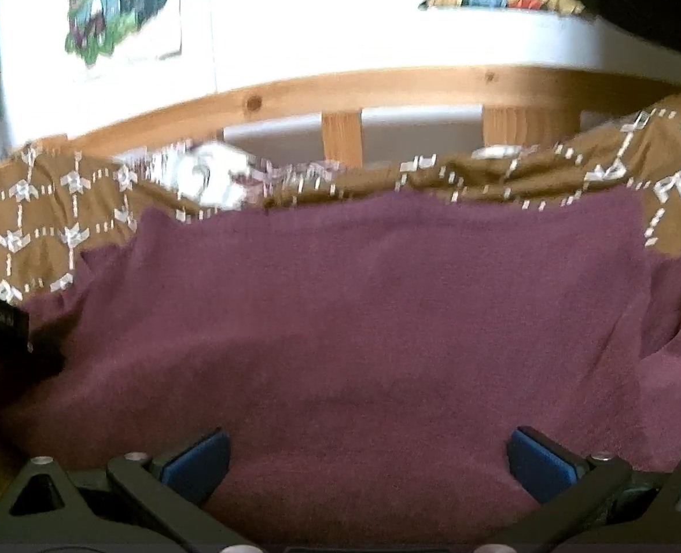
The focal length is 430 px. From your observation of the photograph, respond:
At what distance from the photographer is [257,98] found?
0.501 metres

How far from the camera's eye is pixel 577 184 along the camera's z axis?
28.0cm

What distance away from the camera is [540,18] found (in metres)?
0.443

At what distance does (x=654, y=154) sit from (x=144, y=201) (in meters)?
0.476

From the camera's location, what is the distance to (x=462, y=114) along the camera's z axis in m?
0.467

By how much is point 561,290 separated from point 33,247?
0.441 meters

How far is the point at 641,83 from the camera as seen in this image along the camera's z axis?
0.383 m

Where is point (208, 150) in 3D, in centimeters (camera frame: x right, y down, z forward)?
(-16.9, -16.3, 51.8)

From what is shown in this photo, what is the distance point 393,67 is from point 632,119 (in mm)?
265

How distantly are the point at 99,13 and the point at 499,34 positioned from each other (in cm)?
63.1

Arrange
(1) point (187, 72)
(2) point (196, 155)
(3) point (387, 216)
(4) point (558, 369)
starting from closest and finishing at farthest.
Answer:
(4) point (558, 369) → (3) point (387, 216) → (2) point (196, 155) → (1) point (187, 72)

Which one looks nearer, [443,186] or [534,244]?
[534,244]

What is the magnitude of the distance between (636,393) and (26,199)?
1.769 feet

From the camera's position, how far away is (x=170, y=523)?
0.199 feet

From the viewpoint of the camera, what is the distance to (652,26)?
22.1cm

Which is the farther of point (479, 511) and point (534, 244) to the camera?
point (534, 244)

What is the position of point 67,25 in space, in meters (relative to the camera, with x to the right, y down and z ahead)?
(-0.497, -0.470, 0.571)

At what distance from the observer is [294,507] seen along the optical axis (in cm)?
12.7

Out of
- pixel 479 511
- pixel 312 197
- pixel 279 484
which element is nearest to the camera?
pixel 479 511

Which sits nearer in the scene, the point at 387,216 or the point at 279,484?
the point at 279,484

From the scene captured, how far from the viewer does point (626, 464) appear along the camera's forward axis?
7.4cm

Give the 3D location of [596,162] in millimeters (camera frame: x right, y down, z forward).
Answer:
(193, -93, 283)

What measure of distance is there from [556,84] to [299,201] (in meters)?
0.318
